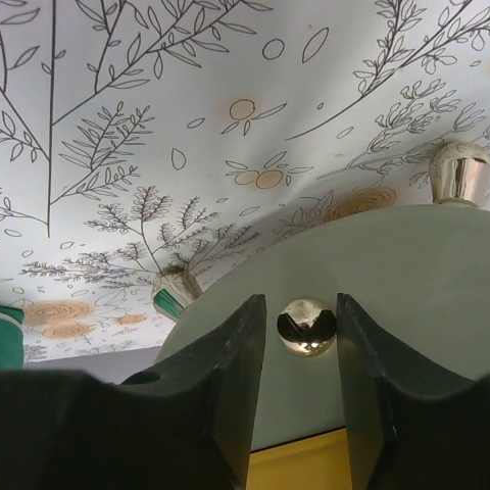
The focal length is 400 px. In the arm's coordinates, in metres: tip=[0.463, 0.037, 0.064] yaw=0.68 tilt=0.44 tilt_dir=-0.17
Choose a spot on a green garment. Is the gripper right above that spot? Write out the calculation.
Green garment: pixel (0, 347)
Where the gripper would land: (265, 189)
Offset right in the picture ≈ -0.136 m
Offset up in the picture ≈ -0.041 m
Picture right, in the arm's axes = (cos(yaw), sin(yaw)) = (cos(0.68), sin(0.68)) = (0.778, 0.629)
Picture up, in the arm's axes = (-sin(yaw), cos(yaw)) = (-0.629, 0.778)
Move = offset right * picture right + offset up * picture up = -0.136 * (0.778, 0.629) + (-0.041) * (-0.629, 0.778) = (-0.080, -0.117) m
Goal = tip + move = (0.463, 0.037) + (-0.080, -0.117) = (0.383, -0.080) m
Distance to move = sqrt((-0.080)^2 + (-0.117)^2) = 0.142 m
Lined up (within 0.02 m)? 0.142 >= 0.02, so no
